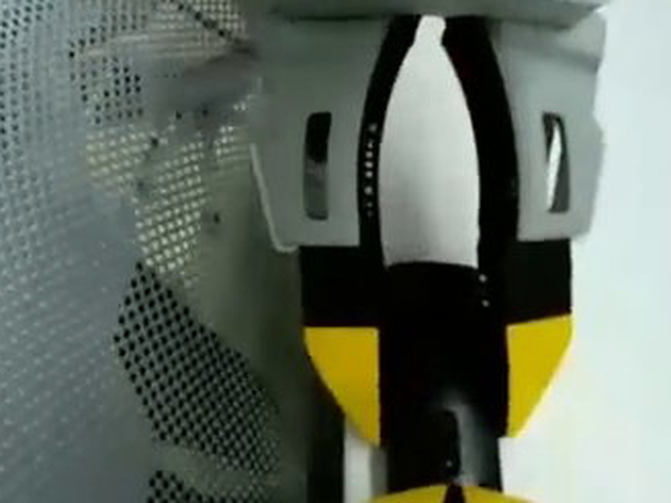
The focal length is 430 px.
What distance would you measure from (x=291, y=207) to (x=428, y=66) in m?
0.178

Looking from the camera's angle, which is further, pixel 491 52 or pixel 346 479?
pixel 346 479

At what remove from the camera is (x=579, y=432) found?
0.127 metres

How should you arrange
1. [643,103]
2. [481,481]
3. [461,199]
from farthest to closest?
[643,103], [461,199], [481,481]

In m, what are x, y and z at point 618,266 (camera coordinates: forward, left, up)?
(0.159, -0.121, -0.006)

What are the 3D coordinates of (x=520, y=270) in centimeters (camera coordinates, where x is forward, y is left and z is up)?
(10.2, -4.6, -0.5)

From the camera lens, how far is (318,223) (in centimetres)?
10.7

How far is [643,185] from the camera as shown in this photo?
0.180m

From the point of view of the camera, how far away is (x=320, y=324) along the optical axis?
0.113 m

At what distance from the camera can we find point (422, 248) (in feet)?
0.574

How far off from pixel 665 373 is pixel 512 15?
0.147 m

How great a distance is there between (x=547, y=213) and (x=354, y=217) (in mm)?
48

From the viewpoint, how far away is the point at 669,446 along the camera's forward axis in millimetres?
116

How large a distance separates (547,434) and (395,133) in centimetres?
15.5

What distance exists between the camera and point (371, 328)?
11.1 centimetres

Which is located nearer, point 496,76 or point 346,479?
point 496,76

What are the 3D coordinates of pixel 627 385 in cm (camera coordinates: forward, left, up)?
(13.2, -10.9, -5.2)

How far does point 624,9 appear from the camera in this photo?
0.287m

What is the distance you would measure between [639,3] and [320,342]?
435mm

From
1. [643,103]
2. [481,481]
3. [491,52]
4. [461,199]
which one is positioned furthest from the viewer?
[643,103]

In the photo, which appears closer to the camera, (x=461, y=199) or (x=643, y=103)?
(x=461, y=199)

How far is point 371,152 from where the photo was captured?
0.109 m

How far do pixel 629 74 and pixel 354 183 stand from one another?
0.253 m
